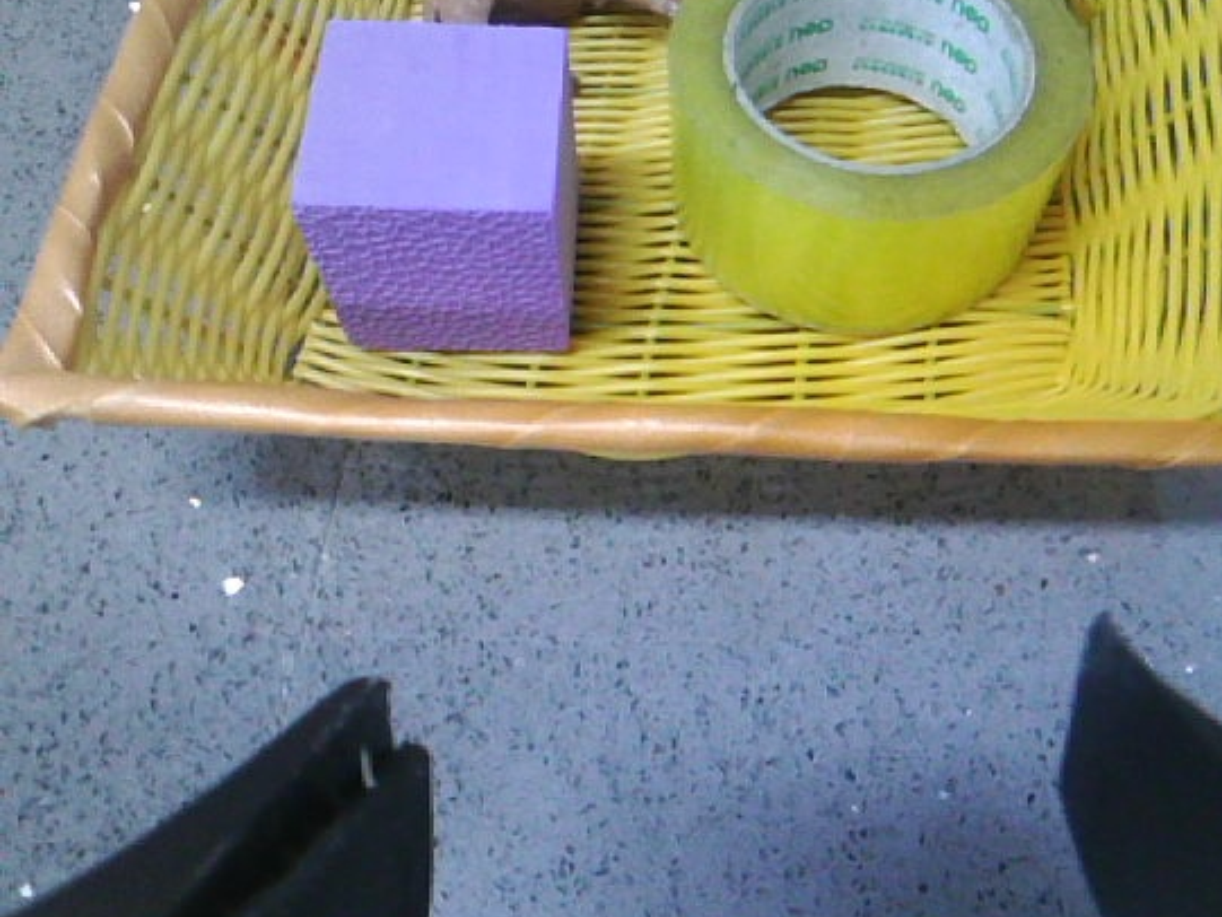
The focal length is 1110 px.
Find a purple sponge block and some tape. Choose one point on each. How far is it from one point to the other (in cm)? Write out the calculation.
Purple sponge block: at (437, 184), depth ~ 25.5 cm
Tape: at (884, 125), depth ~ 35.1 cm
Gap across the image ~ 12.4 cm
Depth gap = 35.1 - 25.5 = 9.6 cm
Distance = sqrt(gap across the image**2 + depth gap**2) = sqrt(12.4**2 + 9.6**2) = 15.7 cm
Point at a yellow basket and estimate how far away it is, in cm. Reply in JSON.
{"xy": [681, 416], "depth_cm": 23.4}
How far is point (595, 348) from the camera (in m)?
0.31
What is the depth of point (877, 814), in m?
0.26
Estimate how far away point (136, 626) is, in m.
0.28
